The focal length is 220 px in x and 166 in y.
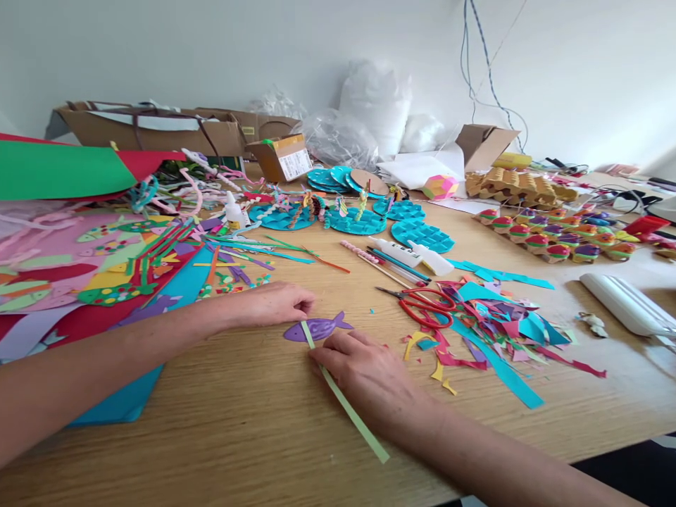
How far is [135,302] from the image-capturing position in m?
0.277

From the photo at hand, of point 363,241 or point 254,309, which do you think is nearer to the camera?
point 254,309

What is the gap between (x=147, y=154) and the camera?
447 millimetres

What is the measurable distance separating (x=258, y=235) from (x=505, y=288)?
467 mm

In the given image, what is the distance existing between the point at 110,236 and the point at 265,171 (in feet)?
1.351

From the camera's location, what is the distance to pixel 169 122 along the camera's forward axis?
455mm

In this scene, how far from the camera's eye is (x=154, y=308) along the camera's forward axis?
27.3 centimetres

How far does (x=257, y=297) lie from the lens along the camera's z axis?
216 millimetres

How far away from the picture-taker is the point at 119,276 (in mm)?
306

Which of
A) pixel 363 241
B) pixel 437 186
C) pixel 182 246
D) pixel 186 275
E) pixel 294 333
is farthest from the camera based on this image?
pixel 437 186

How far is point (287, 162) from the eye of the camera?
1.936 ft

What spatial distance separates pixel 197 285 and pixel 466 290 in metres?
0.419

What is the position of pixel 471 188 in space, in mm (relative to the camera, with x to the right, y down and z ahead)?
(440, -283, 730)

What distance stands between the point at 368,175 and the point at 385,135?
295 mm

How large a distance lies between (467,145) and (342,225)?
0.816m

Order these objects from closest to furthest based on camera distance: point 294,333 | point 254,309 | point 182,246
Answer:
point 254,309
point 294,333
point 182,246

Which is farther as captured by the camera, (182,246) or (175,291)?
(182,246)

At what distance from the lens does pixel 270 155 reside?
0.569m

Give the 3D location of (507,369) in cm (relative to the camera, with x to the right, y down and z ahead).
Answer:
(20.5, 18.5, 27.0)

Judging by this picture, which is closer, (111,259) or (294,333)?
(294,333)

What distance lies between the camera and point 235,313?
195 millimetres

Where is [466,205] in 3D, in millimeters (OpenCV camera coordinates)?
(391, -195, 678)

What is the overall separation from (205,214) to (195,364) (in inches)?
14.69
